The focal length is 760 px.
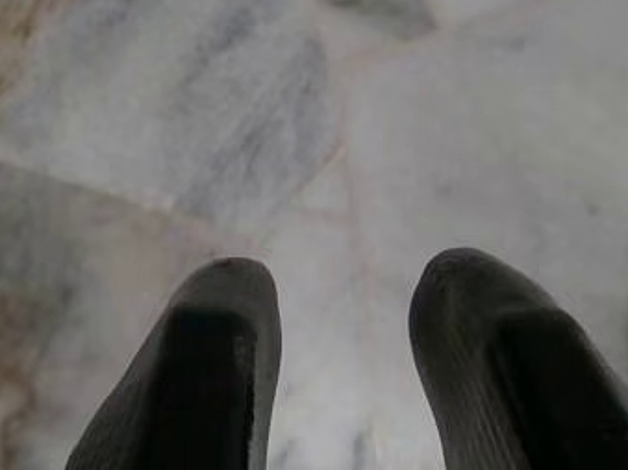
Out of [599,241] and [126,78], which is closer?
[599,241]

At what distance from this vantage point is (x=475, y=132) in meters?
0.674

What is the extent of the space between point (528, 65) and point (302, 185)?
0.228 meters

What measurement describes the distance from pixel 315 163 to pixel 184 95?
5.98 inches

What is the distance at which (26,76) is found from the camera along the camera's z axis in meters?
0.793

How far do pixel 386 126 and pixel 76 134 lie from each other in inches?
12.67

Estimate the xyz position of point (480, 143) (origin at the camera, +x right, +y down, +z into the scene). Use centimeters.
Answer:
(14.7, -8.1, 67.3)

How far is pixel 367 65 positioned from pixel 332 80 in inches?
1.39

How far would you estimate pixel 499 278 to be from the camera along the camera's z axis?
96mm

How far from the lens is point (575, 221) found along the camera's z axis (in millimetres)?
654

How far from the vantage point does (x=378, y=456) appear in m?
0.692

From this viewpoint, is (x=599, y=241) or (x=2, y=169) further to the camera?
(x=2, y=169)

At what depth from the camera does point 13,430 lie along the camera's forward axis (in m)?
0.792

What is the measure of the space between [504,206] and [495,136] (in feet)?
0.206

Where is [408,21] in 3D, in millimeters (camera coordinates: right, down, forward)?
(86, -194, 688)

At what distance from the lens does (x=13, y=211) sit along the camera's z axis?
0.794m

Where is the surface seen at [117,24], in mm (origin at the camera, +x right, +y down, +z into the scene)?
(-200, -214, 764)

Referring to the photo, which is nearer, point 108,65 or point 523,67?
point 523,67

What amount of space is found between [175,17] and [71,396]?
0.400m

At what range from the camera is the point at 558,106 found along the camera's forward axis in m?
0.658

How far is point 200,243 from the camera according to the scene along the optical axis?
0.733m
